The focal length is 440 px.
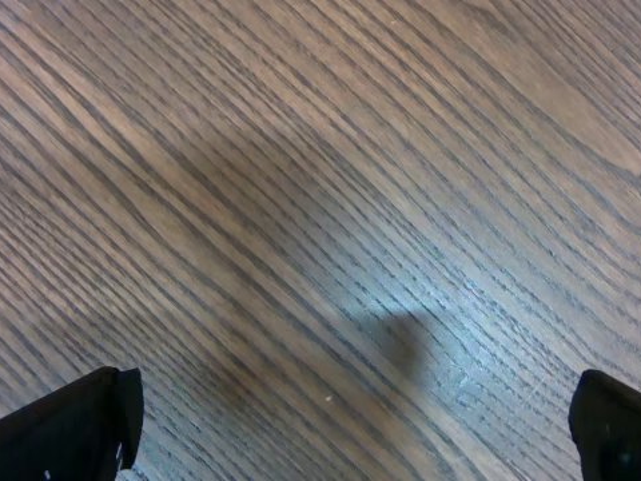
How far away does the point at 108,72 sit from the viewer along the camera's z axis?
153 millimetres

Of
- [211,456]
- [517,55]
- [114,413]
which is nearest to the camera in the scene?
[114,413]

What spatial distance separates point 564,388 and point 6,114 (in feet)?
0.706

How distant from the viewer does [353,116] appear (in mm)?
157

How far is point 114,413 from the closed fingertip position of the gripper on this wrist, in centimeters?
4.6

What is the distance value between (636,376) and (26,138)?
23.1 centimetres

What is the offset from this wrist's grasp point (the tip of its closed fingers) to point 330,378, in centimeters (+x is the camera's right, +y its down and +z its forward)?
(0.0, 1.3, 5.1)

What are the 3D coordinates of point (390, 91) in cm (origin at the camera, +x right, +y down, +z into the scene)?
(2.6, -5.5, 15.9)

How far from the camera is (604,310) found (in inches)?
6.11

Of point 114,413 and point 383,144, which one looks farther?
point 383,144

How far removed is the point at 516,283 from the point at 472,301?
0.059 ft

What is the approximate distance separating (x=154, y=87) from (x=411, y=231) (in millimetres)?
104

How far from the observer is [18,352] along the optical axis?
141 mm

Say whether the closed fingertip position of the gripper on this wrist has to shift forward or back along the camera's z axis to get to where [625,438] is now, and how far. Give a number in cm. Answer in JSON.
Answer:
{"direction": "back", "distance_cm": 2.2}

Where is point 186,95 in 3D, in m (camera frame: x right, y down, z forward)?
(-0.047, -0.051, 0.154)

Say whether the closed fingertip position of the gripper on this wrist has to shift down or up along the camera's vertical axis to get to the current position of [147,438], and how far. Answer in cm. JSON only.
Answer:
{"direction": "down", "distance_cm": 3.0}

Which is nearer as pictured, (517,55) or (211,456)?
(211,456)

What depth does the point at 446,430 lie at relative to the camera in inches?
5.78

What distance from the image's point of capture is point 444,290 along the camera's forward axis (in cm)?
15.2

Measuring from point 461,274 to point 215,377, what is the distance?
0.300 ft

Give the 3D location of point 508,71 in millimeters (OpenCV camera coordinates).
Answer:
(72, -65, 163)

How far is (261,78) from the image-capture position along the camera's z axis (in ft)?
0.513

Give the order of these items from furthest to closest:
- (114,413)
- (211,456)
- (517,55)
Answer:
(517,55) > (211,456) > (114,413)

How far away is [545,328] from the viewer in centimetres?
15.3

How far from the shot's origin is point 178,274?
0.482 ft

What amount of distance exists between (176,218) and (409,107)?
0.301ft
